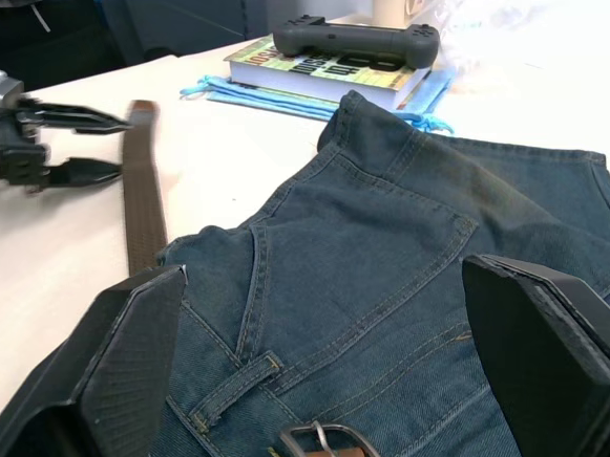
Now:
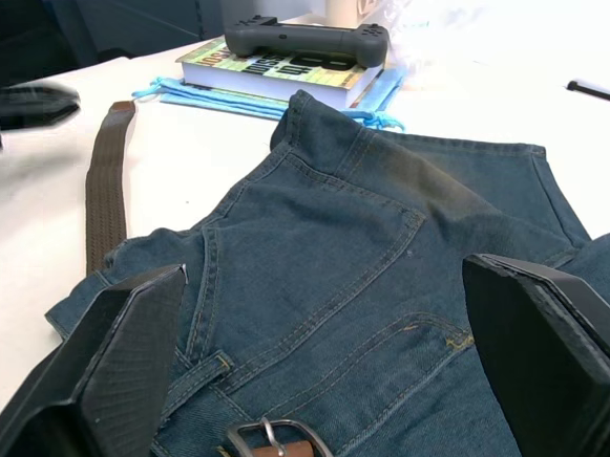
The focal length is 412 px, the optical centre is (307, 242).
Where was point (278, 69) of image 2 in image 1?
[325, 69]
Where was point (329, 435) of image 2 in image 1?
[380, 443]
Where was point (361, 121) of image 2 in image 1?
[410, 123]
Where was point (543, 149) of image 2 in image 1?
[603, 156]
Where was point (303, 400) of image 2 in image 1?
[354, 406]
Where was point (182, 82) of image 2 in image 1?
[228, 80]
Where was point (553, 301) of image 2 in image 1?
on the gripper
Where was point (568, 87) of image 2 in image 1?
out of view
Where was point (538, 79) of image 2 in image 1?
[595, 82]
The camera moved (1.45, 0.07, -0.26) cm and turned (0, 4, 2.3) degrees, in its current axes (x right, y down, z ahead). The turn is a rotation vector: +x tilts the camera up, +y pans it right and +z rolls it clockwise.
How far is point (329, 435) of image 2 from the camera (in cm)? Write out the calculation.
Same point in image 1: (380, 443)
Lens distortion: small
Without the rotation = (380, 443) rotated by (0, -4, -2.3) degrees = (359, 438)
Parallax in x = 359 - 329 = 30 px
Pixels from centre = 359 - 307 = 52 px
Depth = (focal length × move right - pixels from centre × move ahead) / parallax = (412 × 1.45 - 52 × (-0.26)) / 30 = (597.4 - (-13.52)) / 30 = 610.92 / 30 = 20.4 cm
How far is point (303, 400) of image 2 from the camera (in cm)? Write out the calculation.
Same point in image 1: (354, 406)
Lens distortion: small
Without the rotation = (354, 406) rotated by (0, -4, -2.3) degrees = (332, 404)
Parallax in x = 332 - 303 = 29 px
Pixels from centre = 332 - 307 = 25 px
Depth = (focal length × move right - pixels from centre × move ahead) / parallax = (412 × 1.45 - 25 × (-0.26)) / 29 = (597.4 - (-6.5)) / 29 = 603.9 / 29 = 20.8 cm
